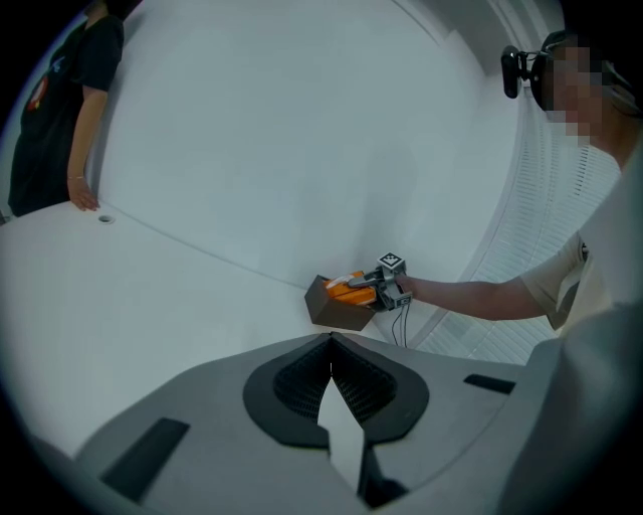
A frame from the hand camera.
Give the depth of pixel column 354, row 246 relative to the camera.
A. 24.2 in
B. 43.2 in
A

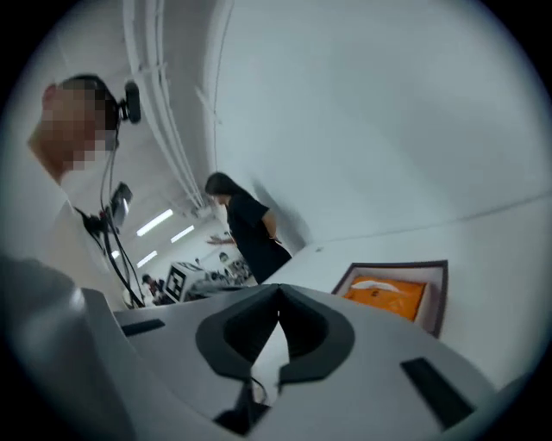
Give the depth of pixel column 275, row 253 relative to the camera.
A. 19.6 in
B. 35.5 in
B

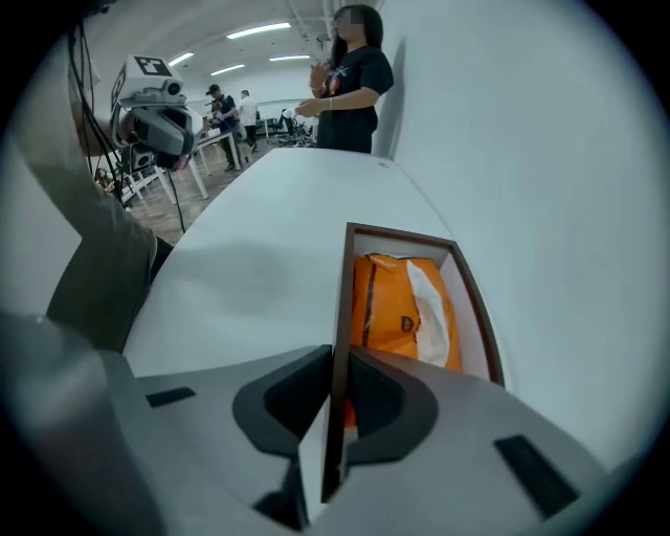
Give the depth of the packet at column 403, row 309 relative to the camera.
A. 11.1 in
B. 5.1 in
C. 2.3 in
B

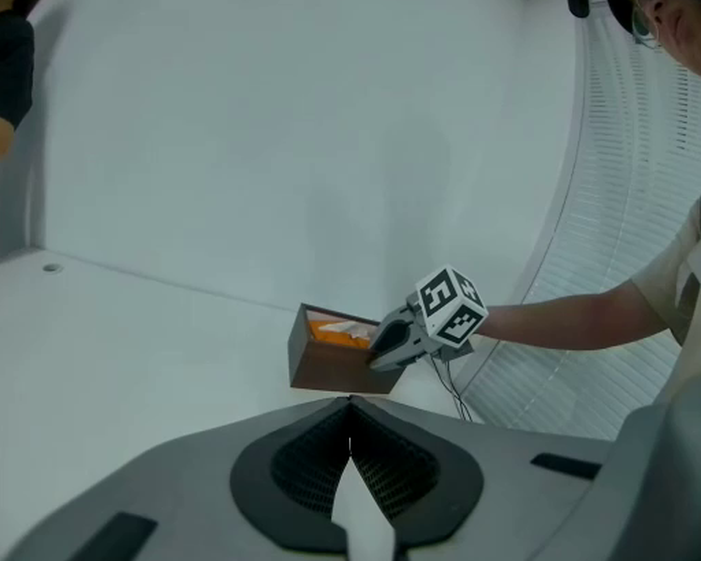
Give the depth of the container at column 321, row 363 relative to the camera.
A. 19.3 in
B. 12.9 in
B

